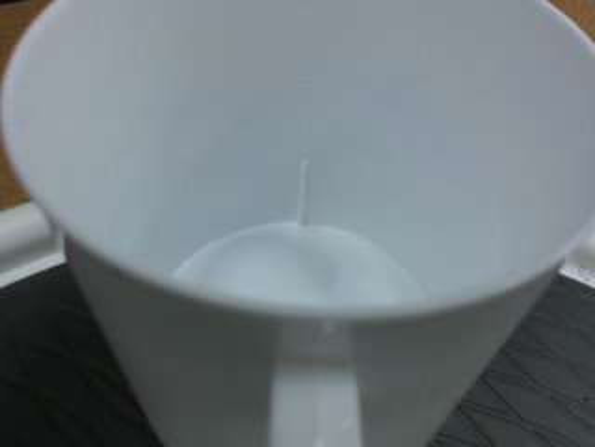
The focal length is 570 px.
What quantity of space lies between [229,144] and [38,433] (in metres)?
0.06

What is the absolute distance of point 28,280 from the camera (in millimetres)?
129

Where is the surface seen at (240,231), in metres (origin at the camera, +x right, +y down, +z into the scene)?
(-0.015, 0.002, 0.128)

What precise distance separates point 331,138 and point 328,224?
2.4 centimetres

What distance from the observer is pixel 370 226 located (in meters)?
0.13

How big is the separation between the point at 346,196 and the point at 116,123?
54 mm

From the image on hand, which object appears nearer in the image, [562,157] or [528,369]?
[562,157]

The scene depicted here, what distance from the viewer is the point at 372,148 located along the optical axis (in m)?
0.11

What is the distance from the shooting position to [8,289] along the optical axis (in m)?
0.13

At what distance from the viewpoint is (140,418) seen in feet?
0.35

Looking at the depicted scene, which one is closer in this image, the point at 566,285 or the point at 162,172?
the point at 162,172

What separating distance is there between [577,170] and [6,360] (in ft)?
0.35

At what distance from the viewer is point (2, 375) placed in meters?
0.11

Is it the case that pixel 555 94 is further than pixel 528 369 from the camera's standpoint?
No

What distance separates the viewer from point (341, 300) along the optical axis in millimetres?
120

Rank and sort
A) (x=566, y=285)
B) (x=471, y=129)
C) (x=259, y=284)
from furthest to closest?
(x=566, y=285)
(x=259, y=284)
(x=471, y=129)

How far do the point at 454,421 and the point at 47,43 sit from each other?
0.336 ft

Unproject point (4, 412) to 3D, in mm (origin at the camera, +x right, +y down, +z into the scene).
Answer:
(-56, 35, 107)

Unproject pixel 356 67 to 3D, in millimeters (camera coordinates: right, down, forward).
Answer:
(9, -28, 103)

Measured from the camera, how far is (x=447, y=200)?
10.7 cm

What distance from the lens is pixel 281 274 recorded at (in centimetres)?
12.3

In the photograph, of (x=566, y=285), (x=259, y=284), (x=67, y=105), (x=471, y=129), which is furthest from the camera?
(x=566, y=285)
